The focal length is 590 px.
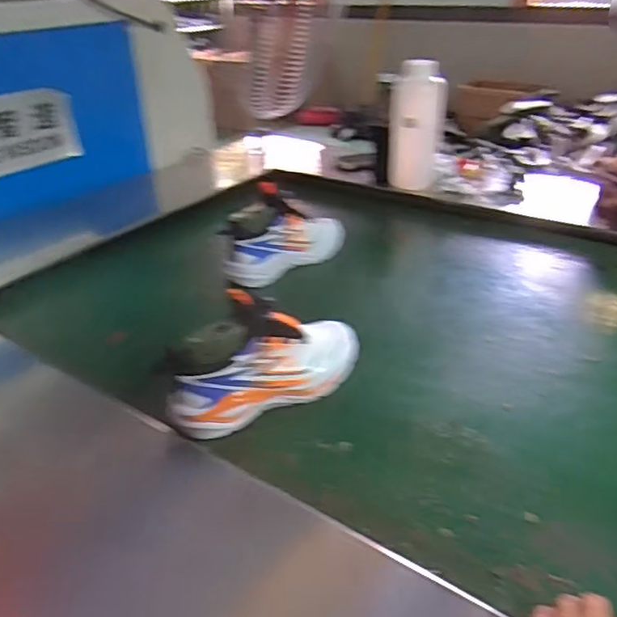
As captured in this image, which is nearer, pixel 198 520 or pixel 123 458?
pixel 198 520

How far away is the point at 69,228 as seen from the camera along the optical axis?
135.4 centimetres

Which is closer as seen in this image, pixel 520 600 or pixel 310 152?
pixel 520 600

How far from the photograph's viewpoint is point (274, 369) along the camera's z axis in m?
0.686

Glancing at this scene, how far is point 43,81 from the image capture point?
1.226 metres

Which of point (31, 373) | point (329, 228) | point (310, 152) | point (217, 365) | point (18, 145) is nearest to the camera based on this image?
point (217, 365)

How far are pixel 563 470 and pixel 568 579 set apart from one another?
13.5 centimetres

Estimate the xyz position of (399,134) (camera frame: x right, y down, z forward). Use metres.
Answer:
(0.192, -0.366, 1.245)

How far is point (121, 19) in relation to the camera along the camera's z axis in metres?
1.280

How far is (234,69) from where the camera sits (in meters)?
1.791

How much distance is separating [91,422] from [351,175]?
84.5cm

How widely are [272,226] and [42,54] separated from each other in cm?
64.8

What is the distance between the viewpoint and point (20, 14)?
112.0 centimetres

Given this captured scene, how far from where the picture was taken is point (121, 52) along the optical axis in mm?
1308

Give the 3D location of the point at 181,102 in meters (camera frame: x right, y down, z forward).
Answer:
(-0.308, -0.499, 1.433)

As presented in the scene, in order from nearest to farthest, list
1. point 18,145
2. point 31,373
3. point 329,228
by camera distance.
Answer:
point 329,228 < point 18,145 < point 31,373

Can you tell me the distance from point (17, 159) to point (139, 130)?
1.021 ft

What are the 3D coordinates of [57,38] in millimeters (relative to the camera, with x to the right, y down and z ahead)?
(-511, -551, 1208)

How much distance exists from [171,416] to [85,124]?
916mm

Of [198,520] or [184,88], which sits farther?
[184,88]

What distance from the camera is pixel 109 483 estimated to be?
1388 mm

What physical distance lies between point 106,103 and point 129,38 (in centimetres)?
15.0

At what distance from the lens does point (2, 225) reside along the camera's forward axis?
4.011ft
